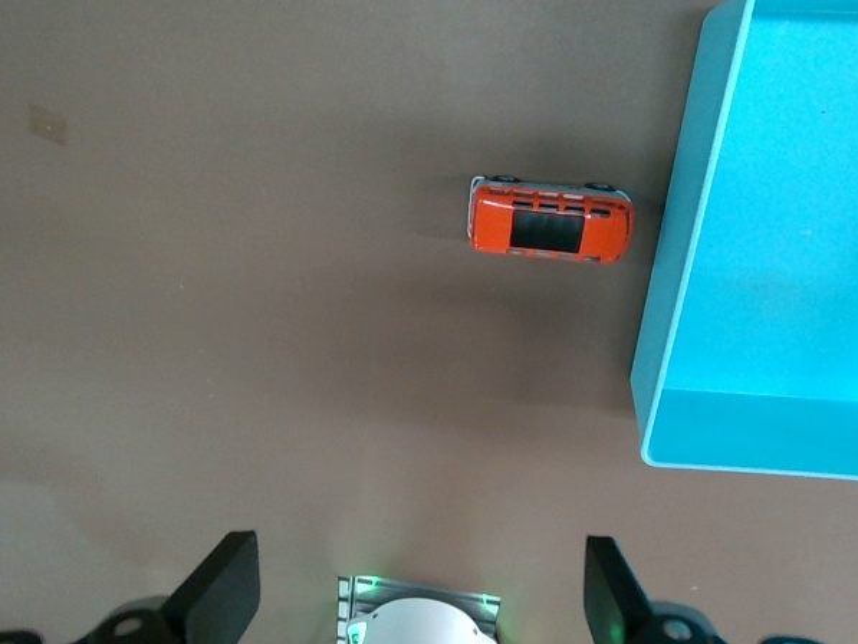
Tell me how to nudge the arm so it's aiming right at the blue box near (778, 365). Roughly is fine.
right 0.29 meters, then up 0.01 meters
If I'm looking through this camera, how far away is the blue box near (778, 365)? Roughly is fine.
0.48 meters
